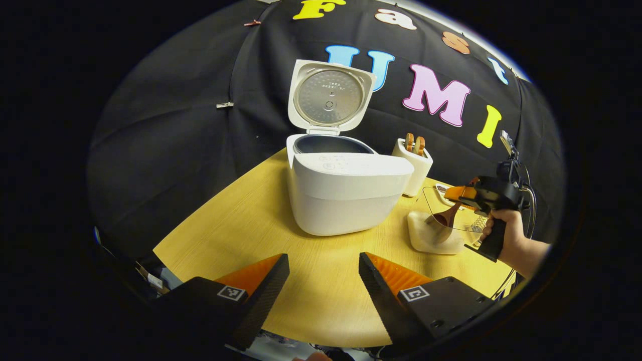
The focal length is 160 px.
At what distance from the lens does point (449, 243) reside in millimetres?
287

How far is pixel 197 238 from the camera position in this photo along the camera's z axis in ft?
0.823

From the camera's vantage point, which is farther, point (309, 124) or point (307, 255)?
point (309, 124)

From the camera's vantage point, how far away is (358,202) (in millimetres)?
259

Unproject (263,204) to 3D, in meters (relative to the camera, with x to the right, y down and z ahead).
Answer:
(-0.153, 0.059, 0.390)

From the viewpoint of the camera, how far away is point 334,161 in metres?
0.234

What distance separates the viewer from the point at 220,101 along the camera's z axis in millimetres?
597

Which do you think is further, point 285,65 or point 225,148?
point 225,148

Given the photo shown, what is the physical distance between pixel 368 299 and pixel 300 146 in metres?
0.406

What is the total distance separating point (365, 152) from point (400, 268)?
1.144 feet

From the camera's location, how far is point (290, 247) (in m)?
0.291

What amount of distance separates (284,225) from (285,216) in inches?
1.19

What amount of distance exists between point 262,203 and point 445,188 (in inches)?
28.68

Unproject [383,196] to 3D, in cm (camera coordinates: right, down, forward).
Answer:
(10.8, 2.3, 26.6)

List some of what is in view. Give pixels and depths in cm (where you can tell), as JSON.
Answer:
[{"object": "white rice cooker", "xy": [346, 193], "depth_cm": 23.8}, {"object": "clear rice container", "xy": [436, 235]}]

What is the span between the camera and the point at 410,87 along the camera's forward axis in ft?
1.726

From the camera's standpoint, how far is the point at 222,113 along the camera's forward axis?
2.143 ft

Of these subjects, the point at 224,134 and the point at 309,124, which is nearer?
the point at 309,124
